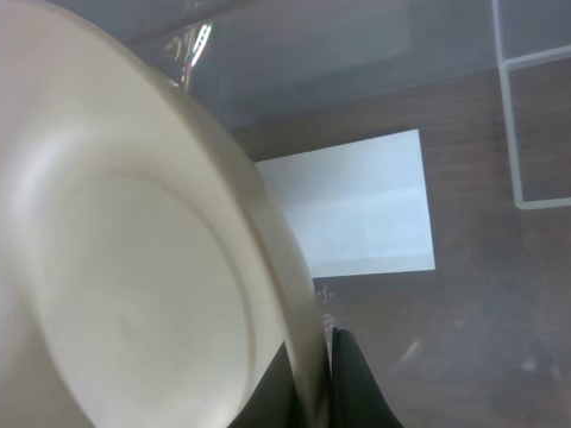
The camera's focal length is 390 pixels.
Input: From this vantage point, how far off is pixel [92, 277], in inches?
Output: Depth: 6.2 in.
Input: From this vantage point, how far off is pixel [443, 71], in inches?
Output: Depth: 7.6 in.
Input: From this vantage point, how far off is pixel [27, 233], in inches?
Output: Depth: 6.5 in.
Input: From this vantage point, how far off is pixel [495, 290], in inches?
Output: Depth: 7.0 in.
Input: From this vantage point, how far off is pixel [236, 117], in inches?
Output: Depth: 9.7 in.
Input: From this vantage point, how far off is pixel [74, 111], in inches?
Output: Depth: 5.5 in.
